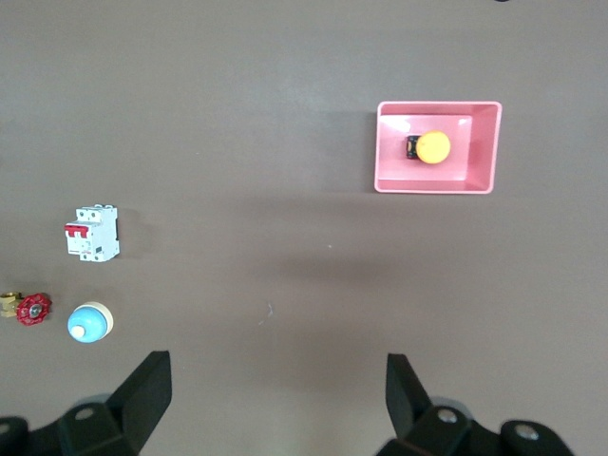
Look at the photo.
Question: Compare the depth of the pink box and the yellow button; which is closer to the camera?
Answer: the yellow button

Question: Please compute the straight-line distance between the yellow button near x=433, y=144 and the pink box near x=469, y=123.
Answer: 10.9 centimetres

Question: is the yellow button over 9 centimetres wide
Answer: nope

